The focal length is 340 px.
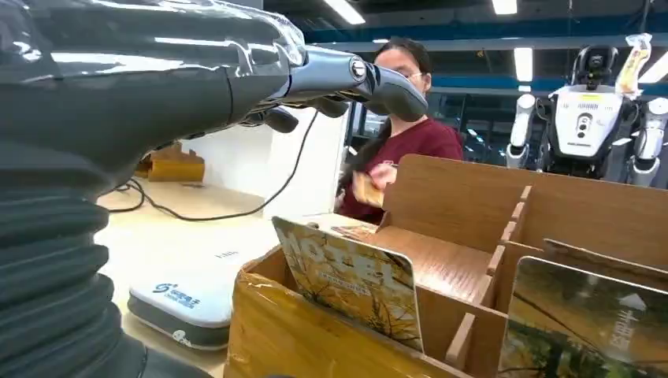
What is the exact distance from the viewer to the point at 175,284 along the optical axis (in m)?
0.225

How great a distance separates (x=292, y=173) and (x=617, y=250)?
1.544 feet

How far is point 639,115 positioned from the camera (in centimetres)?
158.8

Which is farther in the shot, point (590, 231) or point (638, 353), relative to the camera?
point (590, 231)

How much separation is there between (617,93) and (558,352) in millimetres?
1991

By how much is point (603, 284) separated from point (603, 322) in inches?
0.46

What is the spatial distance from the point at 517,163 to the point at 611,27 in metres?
2.376

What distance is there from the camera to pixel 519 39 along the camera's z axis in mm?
3360

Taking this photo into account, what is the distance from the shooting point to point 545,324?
9.7cm

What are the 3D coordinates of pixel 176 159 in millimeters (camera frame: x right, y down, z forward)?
(-418, -81, 864)

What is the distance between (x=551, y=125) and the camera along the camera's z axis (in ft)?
5.654

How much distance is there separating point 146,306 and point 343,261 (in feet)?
0.544

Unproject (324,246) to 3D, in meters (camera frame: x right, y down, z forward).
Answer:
(-0.005, 0.018, 0.111)

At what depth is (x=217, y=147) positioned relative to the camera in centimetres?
88.5

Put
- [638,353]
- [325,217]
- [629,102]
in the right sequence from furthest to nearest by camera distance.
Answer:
[629,102] → [325,217] → [638,353]

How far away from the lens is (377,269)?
0.334 feet

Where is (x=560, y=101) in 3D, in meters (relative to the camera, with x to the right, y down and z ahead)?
(1.100, -0.444, 1.665)

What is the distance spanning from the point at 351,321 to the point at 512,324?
0.055m

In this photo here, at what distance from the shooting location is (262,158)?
31.55 inches

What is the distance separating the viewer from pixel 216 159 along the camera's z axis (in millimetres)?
887

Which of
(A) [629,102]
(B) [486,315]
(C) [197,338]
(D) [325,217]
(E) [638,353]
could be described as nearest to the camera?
(E) [638,353]

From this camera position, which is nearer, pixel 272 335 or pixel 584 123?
pixel 272 335

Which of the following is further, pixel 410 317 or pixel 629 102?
pixel 629 102
